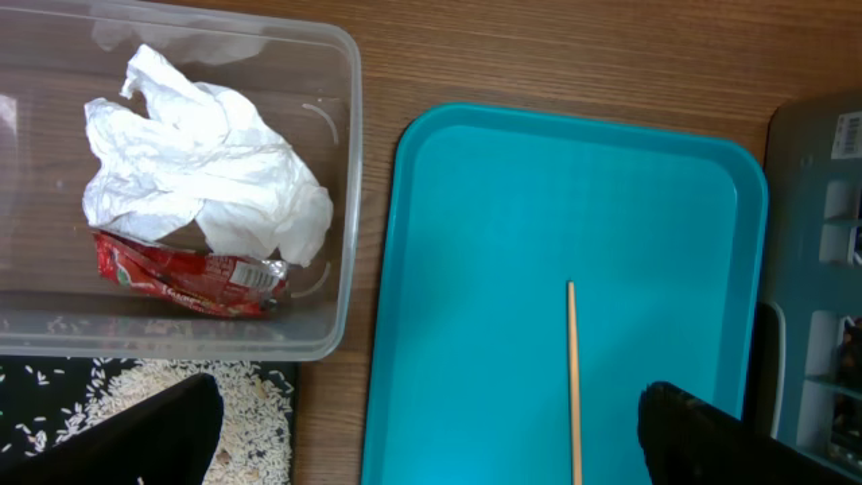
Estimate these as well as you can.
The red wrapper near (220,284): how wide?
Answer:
3.8 cm.
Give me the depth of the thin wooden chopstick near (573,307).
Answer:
35.3 cm.
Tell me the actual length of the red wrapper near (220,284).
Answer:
12.3 cm.
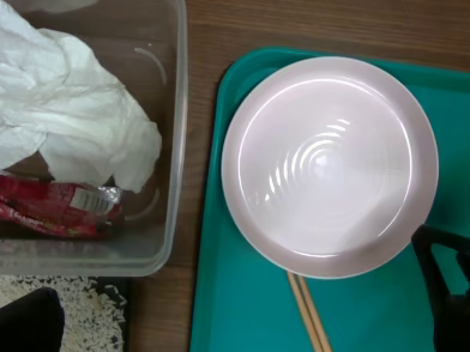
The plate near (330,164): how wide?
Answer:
18.5 cm.
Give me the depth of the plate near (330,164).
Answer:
34.3 cm.
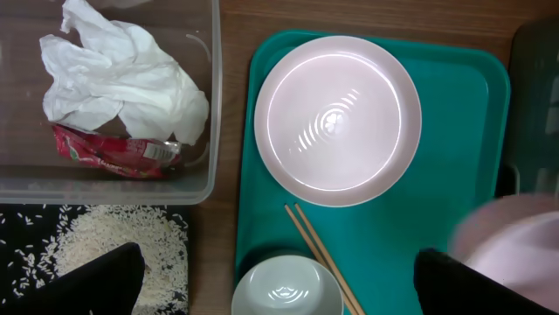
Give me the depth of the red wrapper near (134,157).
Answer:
30.2 cm.
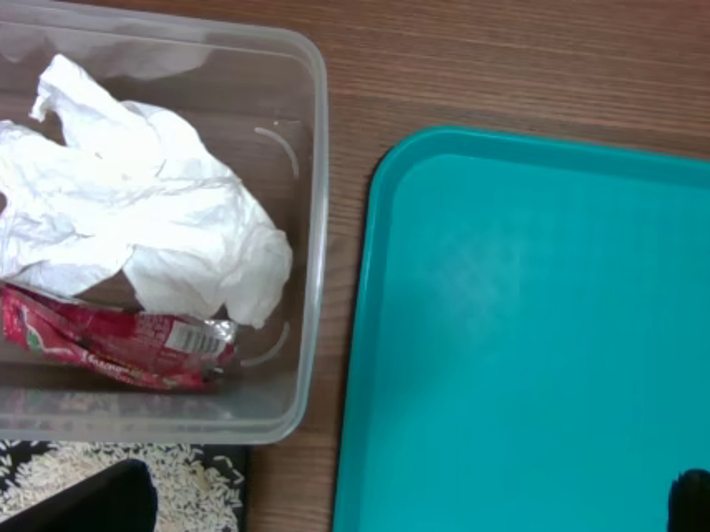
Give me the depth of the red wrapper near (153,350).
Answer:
30.7 cm.
